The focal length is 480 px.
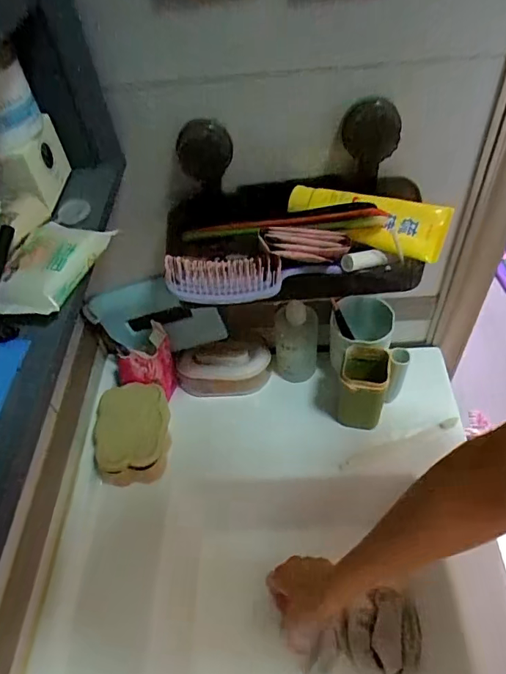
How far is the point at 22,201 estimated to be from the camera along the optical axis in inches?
15.19

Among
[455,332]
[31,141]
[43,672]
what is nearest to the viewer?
[31,141]

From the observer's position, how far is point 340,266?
466 millimetres

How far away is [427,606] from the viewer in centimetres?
64.3

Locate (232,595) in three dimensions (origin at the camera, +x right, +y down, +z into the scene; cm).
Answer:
(-2.8, 34.6, 64.0)

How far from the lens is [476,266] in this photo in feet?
1.992

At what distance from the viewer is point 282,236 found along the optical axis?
457 mm

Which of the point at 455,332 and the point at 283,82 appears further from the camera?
the point at 455,332

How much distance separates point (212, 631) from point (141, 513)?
7.00 inches

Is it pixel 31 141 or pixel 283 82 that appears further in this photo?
pixel 283 82

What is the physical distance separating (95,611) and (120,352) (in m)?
0.325

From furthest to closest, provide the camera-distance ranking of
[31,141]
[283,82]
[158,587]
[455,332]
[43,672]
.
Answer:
[455,332]
[158,587]
[43,672]
[283,82]
[31,141]

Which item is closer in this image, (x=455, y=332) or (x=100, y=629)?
(x=100, y=629)

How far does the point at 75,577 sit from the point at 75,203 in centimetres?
45.9

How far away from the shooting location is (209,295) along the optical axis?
45.3cm

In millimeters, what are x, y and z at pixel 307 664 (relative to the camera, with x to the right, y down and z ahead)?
(68, 405, 593)

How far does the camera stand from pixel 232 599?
0.639 m

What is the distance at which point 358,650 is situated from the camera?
0.588 m

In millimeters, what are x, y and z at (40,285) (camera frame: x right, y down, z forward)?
(-148, -36, 335)

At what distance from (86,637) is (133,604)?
6.3 centimetres

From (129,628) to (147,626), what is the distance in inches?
0.86

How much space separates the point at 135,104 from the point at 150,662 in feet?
2.120

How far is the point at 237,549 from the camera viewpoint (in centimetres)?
65.0
